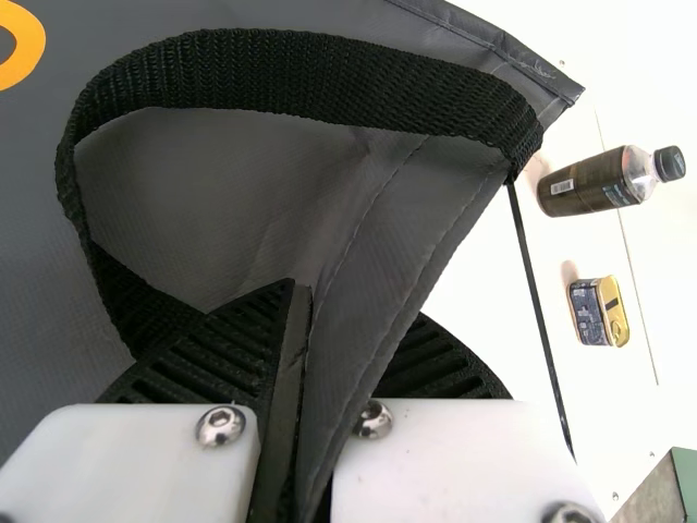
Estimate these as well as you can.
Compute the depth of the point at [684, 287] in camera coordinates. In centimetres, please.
68

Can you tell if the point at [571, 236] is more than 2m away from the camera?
No

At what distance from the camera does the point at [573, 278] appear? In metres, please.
0.62

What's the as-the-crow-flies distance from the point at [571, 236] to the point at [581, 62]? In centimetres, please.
33

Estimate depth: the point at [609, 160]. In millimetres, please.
524

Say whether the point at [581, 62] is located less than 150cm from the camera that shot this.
Yes

